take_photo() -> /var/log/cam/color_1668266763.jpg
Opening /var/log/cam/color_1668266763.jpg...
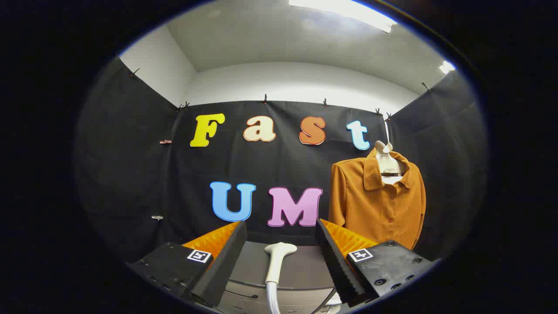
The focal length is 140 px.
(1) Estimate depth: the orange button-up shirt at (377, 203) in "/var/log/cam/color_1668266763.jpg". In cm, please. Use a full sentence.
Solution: The z-distance from the camera to the orange button-up shirt at (377, 203) in "/var/log/cam/color_1668266763.jpg" is 37.9 cm.
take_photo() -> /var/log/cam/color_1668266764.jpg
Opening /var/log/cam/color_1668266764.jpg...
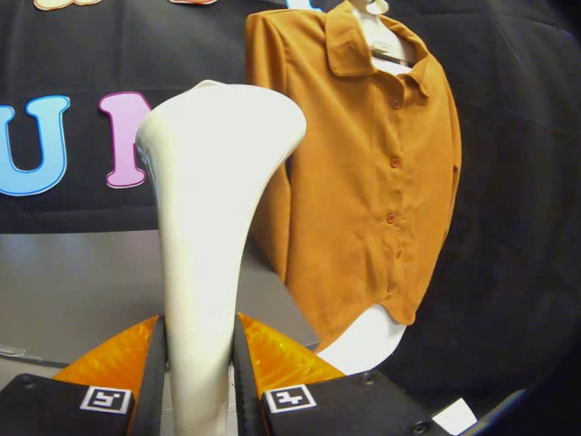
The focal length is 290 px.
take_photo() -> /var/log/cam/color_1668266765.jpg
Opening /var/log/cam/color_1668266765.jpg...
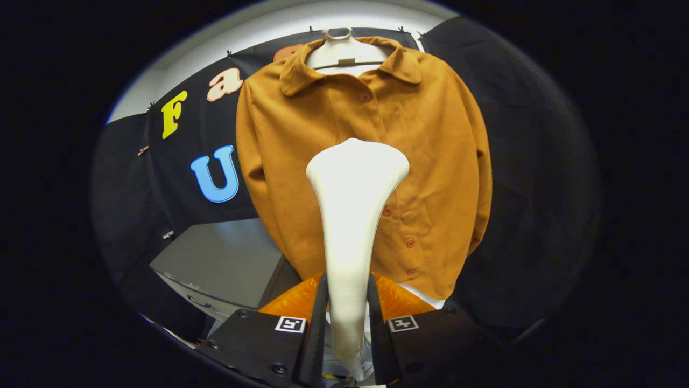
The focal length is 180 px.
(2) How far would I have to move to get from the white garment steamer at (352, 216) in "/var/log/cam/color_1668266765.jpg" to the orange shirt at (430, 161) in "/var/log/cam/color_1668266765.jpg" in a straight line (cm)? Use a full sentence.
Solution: Taking depth into account, the white garment steamer at (352, 216) in "/var/log/cam/color_1668266765.jpg" and the orange shirt at (430, 161) in "/var/log/cam/color_1668266765.jpg" are 19.6 cm apart.
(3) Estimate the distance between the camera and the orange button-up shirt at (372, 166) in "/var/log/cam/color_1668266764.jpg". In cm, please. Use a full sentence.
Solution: The camera's distance to the orange button-up shirt at (372, 166) in "/var/log/cam/color_1668266764.jpg" comes out to 42.6 cm.
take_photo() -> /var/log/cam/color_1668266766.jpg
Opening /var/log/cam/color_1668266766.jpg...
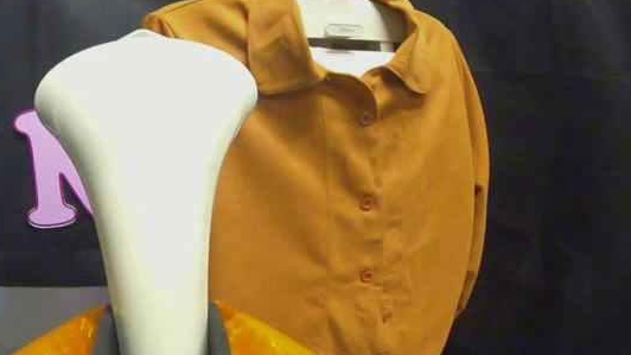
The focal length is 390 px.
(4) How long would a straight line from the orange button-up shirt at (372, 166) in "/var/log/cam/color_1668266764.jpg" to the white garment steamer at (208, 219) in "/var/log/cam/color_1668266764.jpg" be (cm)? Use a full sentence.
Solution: The orange button-up shirt at (372, 166) in "/var/log/cam/color_1668266764.jpg" and the white garment steamer at (208, 219) in "/var/log/cam/color_1668266764.jpg" sit about 35.7 cm from each other.
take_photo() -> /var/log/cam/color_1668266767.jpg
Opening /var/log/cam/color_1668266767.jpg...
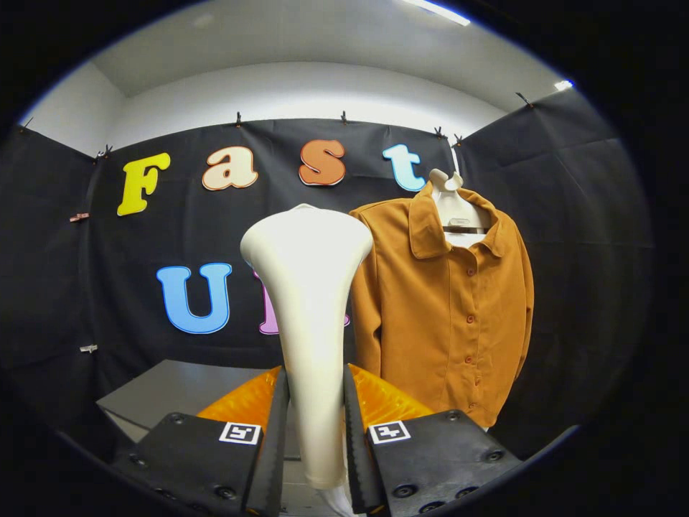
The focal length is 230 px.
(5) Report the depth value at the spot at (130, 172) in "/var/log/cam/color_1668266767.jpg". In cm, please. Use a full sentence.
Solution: The spot at (130, 172) in "/var/log/cam/color_1668266767.jpg" has a depth from the camera of 70.9 cm.
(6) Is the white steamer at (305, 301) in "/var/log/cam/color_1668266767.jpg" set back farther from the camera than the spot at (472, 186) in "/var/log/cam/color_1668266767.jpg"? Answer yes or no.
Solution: no
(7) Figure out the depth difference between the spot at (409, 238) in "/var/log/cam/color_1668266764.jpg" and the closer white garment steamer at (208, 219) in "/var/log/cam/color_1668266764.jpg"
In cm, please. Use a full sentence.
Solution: The distance from the camera to the spot at (409, 238) in "/var/log/cam/color_1668266764.jpg" exceeds that to the white garment steamer at (208, 219) in "/var/log/cam/color_1668266764.jpg" by 38.7 cm.
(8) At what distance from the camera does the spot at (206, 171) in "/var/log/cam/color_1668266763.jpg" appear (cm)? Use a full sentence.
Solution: The photo places the spot at (206, 171) in "/var/log/cam/color_1668266763.jpg" at a depth of 97.1 cm.
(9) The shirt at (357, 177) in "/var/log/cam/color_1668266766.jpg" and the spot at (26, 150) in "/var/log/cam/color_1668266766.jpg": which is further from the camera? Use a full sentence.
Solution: Out of the shirt at (357, 177) in "/var/log/cam/color_1668266766.jpg" and the spot at (26, 150) in "/var/log/cam/color_1668266766.jpg", the one further from the camera is the spot at (26, 150) in "/var/log/cam/color_1668266766.jpg".
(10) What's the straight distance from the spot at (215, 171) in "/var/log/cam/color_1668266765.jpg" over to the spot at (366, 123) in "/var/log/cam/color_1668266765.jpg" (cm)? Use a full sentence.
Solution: The actual distance between the spot at (215, 171) in "/var/log/cam/color_1668266765.jpg" and the spot at (366, 123) in "/var/log/cam/color_1668266765.jpg" is close to 93.7 cm.
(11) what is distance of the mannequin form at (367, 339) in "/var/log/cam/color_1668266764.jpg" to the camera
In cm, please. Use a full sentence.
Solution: The mannequin form at (367, 339) in "/var/log/cam/color_1668266764.jpg" is at a depth of 54.9 cm.
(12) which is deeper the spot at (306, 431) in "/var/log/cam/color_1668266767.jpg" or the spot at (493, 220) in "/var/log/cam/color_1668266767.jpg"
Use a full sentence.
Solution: Of the spot at (306, 431) in "/var/log/cam/color_1668266767.jpg" and the spot at (493, 220) in "/var/log/cam/color_1668266767.jpg", the camera is farther from the spot at (493, 220) in "/var/log/cam/color_1668266767.jpg".
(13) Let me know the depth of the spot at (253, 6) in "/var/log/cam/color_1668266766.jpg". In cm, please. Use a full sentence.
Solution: From the lens, the spot at (253, 6) in "/var/log/cam/color_1668266766.jpg" is about 36.0 cm away.
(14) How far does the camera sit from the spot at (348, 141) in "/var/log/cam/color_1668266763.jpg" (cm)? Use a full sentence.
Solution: The photo places the spot at (348, 141) in "/var/log/cam/color_1668266763.jpg" at a depth of 106.8 cm.
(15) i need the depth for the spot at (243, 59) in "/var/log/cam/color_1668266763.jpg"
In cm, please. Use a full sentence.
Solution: The camera's distance to the spot at (243, 59) in "/var/log/cam/color_1668266763.jpg" comes out to 128.1 cm.
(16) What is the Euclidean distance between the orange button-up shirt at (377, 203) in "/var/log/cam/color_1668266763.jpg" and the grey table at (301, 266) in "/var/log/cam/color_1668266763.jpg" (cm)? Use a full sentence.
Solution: Taking depth into account, the orange button-up shirt at (377, 203) in "/var/log/cam/color_1668266763.jpg" and the grey table at (301, 266) in "/var/log/cam/color_1668266763.jpg" are 35.0 cm apart.
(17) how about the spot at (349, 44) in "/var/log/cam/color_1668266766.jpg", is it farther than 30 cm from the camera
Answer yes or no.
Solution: yes
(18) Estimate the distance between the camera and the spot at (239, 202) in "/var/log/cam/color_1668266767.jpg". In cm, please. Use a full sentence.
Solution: Along the camera's viewing axis, the spot at (239, 202) in "/var/log/cam/color_1668266767.jpg" is 87.8 cm out.
